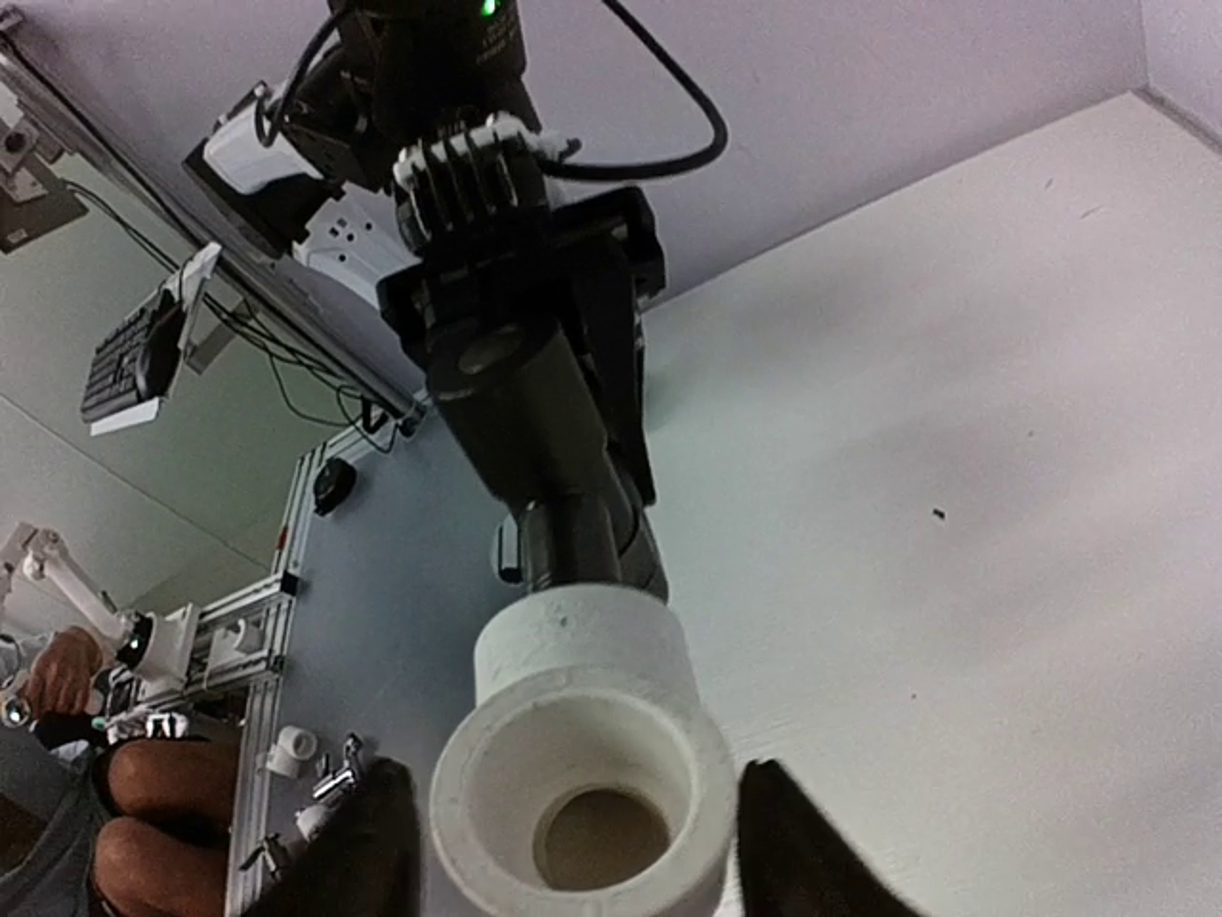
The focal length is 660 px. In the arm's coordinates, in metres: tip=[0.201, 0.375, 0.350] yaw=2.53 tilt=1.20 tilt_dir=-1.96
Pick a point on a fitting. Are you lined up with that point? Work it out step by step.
Fitting: pixel (583, 767)
Where the gripper would land if lowered straight down: (611, 789)
Error right in the picture ≈ 0.000 m
Error up in the picture ≈ 0.002 m
Picture right, in the arm's axes = (cos(yaw), sin(yaw)) = (cos(2.53), sin(2.53)) = (-0.819, 0.574)
Picture up, in the arm's axes = (-sin(yaw), cos(yaw)) = (-0.574, -0.819)
Move = error right · picture right + error up · picture up = 0.000 · (-0.819, 0.574) + 0.002 · (-0.574, -0.819) = (-0.001, -0.002) m
Target = tip + move = (0.201, 0.375) + (-0.001, -0.002) = (0.200, 0.373) m
Distance to move = √((-0.001)² + (-0.002)²) = 0.002 m
Lined up (within 0.02 m)? 0.002 < 0.02, so yes
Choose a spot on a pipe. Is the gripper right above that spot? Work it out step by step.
Pipe: pixel (589, 637)
Where the gripper would land if lowered straight down: (611, 789)
Error right in the picture ≈ 0.005 m (measured parallel to the ground, though from here the point appears left of the landing spot)
Error up in the picture ≈ 0.021 m
Picture right, in the arm's axes = (cos(yaw), sin(yaw)) = (cos(2.53), sin(2.53)) = (-0.819, 0.574)
Picture up, in the arm's axes = (-sin(yaw), cos(yaw)) = (-0.574, -0.819)
Move = error right · picture right + error up · picture up = 0.005 · (-0.819, 0.574) + 0.021 · (-0.574, -0.819) = (-0.016, -0.014) m
Target = tip + move = (0.201, 0.375) + (-0.016, -0.014) = (0.185, 0.361) m
Distance to move = √((-0.016)² + (-0.014)²) = 0.021 m
Lined up (within 0.02 m)? 0.021 ≥ 0.02, so no
